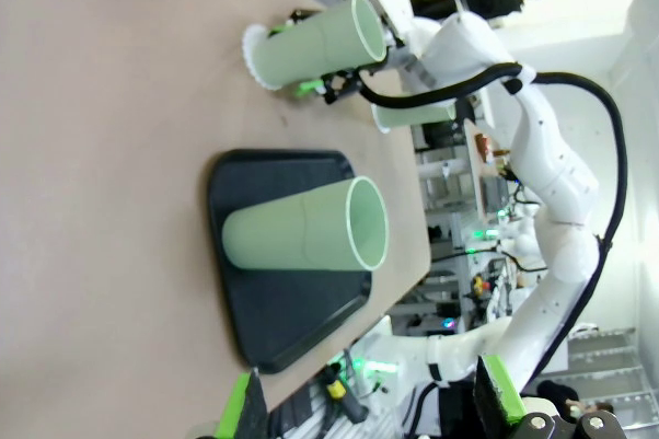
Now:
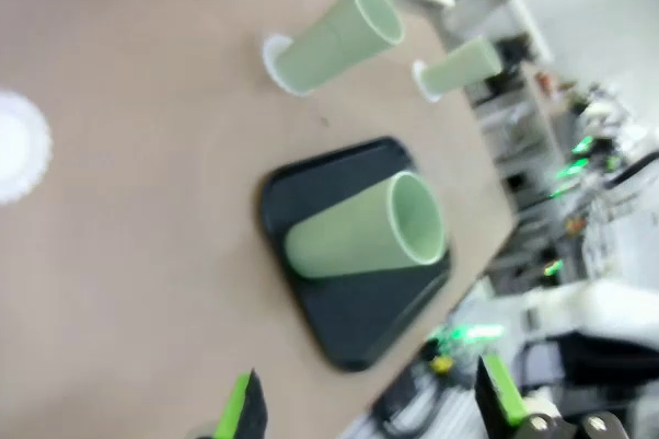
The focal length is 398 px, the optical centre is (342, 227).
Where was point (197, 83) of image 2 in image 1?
[178, 45]
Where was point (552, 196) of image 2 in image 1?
[467, 253]
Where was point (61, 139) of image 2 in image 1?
[36, 54]
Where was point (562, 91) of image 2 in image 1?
[496, 156]
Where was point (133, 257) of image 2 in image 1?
[72, 198]
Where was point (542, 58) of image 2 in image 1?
[485, 122]
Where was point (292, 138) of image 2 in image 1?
[251, 127]
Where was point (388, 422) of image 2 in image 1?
[281, 438]
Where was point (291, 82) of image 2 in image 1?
[263, 73]
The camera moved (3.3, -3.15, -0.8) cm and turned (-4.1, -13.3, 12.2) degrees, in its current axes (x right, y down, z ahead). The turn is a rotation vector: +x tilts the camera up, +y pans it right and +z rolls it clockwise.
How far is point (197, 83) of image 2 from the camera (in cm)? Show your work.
Same point in image 1: (178, 45)
Lens distortion: too large to triangulate
Depth: about 40.4 cm
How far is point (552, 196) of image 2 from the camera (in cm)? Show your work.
Same point in image 1: (467, 253)
Lens distortion: too large to triangulate
Depth: about 181.7 cm
